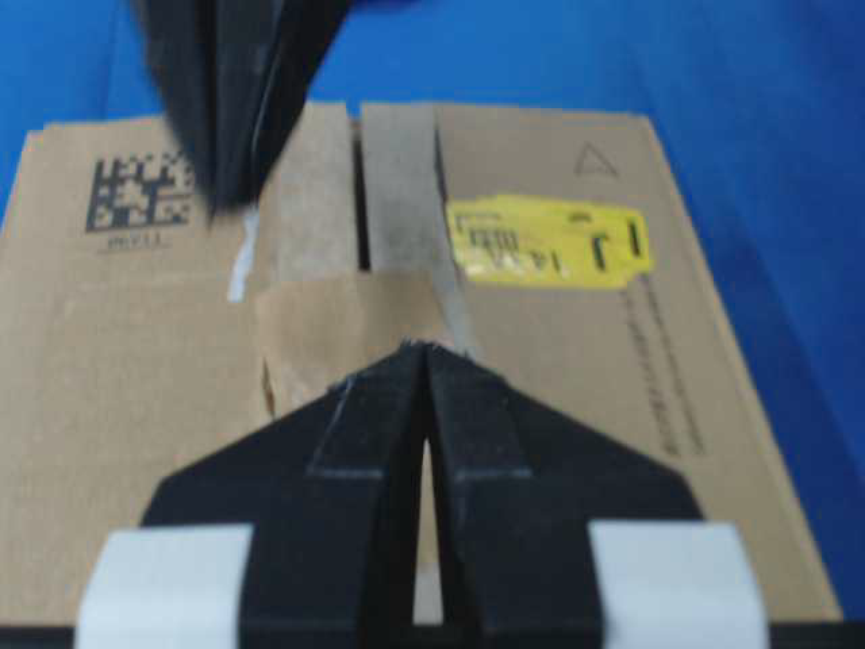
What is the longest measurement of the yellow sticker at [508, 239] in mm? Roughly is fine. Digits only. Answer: 62
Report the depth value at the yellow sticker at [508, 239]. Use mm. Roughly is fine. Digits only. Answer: 259
